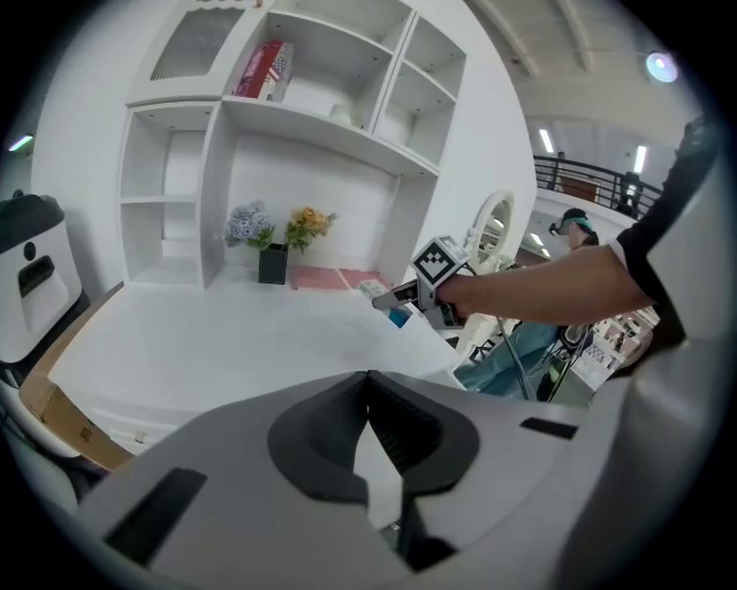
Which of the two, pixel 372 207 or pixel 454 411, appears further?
pixel 372 207

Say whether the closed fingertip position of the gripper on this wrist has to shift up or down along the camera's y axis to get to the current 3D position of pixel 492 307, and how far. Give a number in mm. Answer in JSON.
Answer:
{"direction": "up", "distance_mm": 28}

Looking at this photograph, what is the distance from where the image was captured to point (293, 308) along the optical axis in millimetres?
472

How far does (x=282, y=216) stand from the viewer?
2.024 ft

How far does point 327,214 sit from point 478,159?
3.469 ft

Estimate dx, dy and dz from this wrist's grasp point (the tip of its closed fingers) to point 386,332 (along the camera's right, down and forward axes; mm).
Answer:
(51, 67, 384)

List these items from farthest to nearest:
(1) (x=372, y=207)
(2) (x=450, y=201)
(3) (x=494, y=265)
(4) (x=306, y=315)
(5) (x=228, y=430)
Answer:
1. (3) (x=494, y=265)
2. (2) (x=450, y=201)
3. (1) (x=372, y=207)
4. (4) (x=306, y=315)
5. (5) (x=228, y=430)

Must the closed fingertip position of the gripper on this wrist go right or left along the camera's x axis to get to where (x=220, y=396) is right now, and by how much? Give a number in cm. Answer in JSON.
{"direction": "left", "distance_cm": 23.9}

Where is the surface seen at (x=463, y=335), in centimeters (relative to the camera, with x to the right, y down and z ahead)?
(60.3, 27.9, 97.7)

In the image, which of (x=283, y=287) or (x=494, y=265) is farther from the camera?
(x=494, y=265)

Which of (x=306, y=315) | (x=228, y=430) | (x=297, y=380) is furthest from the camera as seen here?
(x=306, y=315)

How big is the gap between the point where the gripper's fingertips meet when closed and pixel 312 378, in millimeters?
243

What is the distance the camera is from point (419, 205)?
0.639 meters

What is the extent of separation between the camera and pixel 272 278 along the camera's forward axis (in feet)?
1.793

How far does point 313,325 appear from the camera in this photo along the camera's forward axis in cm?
43.3

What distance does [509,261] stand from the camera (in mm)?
1443

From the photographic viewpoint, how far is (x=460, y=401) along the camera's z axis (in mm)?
61

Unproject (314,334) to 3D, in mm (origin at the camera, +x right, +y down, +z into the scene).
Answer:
(-124, 107, 406)

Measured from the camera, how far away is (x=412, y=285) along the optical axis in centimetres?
30.9

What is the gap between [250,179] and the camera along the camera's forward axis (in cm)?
50.3

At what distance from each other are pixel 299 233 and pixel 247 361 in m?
0.402

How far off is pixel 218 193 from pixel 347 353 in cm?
60.7

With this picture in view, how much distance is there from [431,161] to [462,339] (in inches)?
38.27

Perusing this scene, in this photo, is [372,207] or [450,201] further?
[450,201]

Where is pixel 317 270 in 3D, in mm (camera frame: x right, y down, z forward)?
(-212, -90, 735)

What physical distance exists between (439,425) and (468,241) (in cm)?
138.3

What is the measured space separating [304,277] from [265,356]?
390 millimetres
